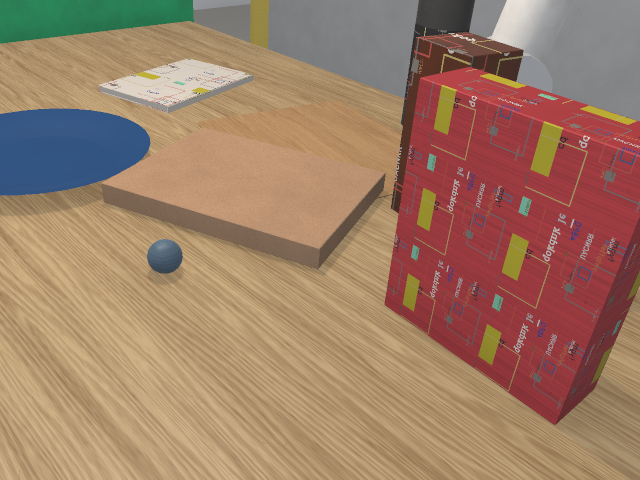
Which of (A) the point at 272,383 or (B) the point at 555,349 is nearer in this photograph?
(B) the point at 555,349

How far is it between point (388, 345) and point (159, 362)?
181mm

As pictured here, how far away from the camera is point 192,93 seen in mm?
937

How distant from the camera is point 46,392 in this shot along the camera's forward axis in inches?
16.45

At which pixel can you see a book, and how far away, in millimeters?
[175,84], 969 millimeters

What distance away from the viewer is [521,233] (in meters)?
0.39

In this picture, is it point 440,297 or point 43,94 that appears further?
point 43,94

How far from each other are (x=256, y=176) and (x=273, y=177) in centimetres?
1.9

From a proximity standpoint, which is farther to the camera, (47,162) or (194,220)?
(47,162)

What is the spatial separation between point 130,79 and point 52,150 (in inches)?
10.98

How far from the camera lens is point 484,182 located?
404 millimetres

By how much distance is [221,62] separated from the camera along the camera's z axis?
1.13 meters

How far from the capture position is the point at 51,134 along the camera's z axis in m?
0.78

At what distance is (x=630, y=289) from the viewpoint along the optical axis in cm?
39.1

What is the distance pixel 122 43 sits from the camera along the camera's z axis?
1.20 meters

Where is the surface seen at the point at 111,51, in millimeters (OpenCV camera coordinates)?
(-401, -363, 1142)

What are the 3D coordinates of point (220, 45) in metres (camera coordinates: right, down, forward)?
(-0.207, -0.404, 1.232)

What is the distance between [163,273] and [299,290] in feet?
0.41
